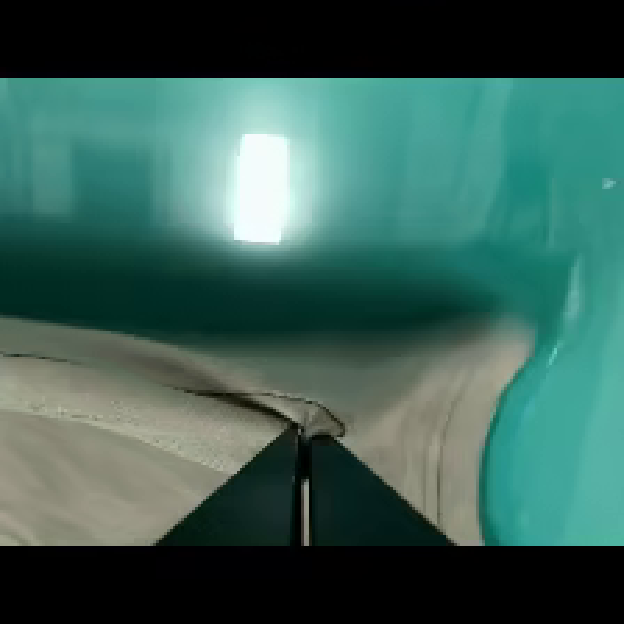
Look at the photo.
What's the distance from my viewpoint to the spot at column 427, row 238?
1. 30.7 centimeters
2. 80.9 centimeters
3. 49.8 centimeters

1

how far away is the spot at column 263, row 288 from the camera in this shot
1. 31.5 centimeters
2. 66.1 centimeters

1

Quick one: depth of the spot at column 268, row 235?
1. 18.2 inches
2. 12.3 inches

2

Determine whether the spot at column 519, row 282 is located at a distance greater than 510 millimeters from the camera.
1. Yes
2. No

2

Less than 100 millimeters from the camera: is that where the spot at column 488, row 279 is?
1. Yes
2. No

2

